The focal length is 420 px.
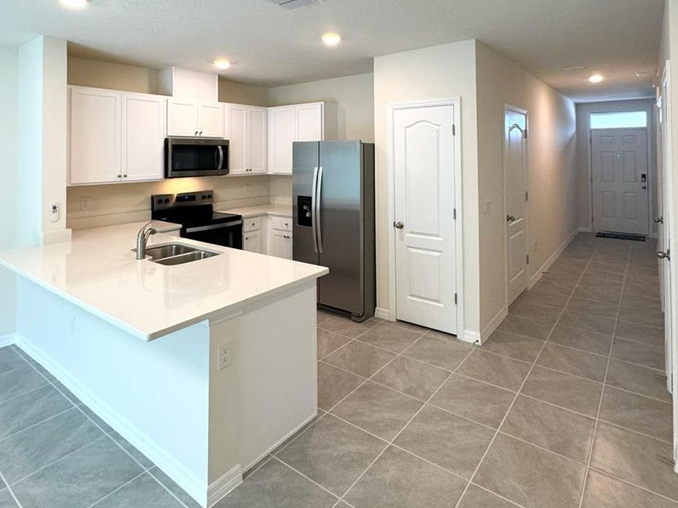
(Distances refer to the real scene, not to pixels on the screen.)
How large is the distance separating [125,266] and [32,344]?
1627mm

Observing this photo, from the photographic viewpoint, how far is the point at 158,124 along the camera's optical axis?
13.7ft

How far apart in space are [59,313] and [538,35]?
13.6 feet

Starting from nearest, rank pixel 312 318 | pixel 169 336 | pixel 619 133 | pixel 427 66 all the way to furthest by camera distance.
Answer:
pixel 169 336, pixel 312 318, pixel 427 66, pixel 619 133

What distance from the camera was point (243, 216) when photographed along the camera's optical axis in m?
4.86

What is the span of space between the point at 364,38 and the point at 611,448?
317 centimetres

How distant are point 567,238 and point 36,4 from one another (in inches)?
297

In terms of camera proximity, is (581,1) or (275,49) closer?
(581,1)

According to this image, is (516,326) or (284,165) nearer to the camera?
(516,326)

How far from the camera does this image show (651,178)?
7.41 meters

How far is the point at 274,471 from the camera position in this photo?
212cm

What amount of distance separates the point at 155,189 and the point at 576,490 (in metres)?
4.44

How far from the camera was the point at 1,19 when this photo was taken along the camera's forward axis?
9.23ft

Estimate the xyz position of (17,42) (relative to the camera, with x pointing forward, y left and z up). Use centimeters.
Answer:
(333, 252, 165)

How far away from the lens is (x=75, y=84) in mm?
3871

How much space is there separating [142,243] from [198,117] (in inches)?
85.7

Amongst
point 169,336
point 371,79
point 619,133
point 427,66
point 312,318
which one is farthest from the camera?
point 619,133

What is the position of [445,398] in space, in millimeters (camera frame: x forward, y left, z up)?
(2738, -697, -941)

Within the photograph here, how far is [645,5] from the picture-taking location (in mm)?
2627

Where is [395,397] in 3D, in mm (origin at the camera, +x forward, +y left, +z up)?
(2772, -373, -940)

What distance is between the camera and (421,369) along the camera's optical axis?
10.3 feet

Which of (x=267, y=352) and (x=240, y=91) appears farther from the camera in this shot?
(x=240, y=91)

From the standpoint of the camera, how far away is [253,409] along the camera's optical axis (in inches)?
84.0
